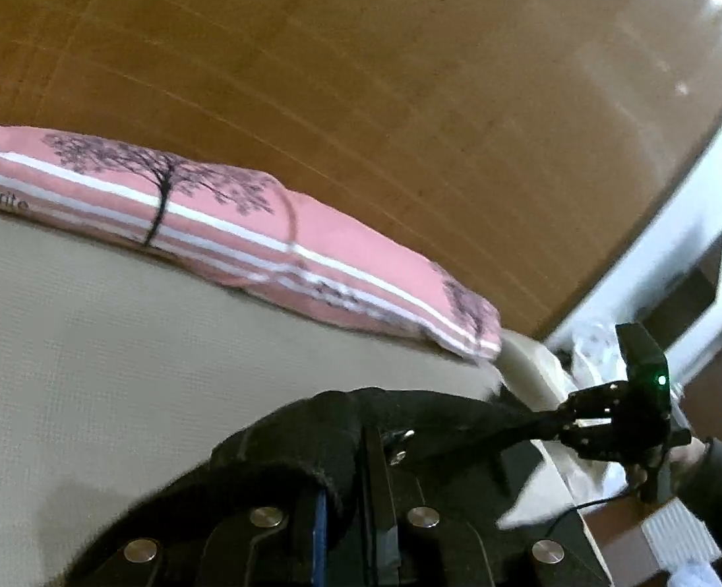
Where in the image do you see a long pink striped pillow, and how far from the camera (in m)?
(221,215), 0.365 m

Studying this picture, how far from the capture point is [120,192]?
29.8 centimetres

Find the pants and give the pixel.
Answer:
(445,419)

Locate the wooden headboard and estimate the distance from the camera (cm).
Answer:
(339, 50), 45.4 cm

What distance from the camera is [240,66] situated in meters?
0.428

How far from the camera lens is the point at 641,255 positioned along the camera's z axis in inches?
42.44

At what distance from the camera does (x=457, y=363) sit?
723 mm

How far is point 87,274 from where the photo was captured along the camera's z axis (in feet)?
0.941

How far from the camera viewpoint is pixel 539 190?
2.404 feet

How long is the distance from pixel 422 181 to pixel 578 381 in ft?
2.903

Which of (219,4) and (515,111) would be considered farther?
(515,111)

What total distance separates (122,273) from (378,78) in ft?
1.323

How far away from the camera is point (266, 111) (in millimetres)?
484

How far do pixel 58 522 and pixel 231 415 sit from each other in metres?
0.165

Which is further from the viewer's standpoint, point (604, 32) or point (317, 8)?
point (604, 32)

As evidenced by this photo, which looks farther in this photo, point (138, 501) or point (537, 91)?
point (537, 91)

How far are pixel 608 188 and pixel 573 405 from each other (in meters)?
0.653

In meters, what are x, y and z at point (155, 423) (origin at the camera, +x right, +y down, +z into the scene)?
(-0.142, 0.088, 0.245)

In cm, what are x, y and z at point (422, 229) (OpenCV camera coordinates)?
(11.0, -11.5, 71.6)

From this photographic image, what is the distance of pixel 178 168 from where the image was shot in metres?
0.355
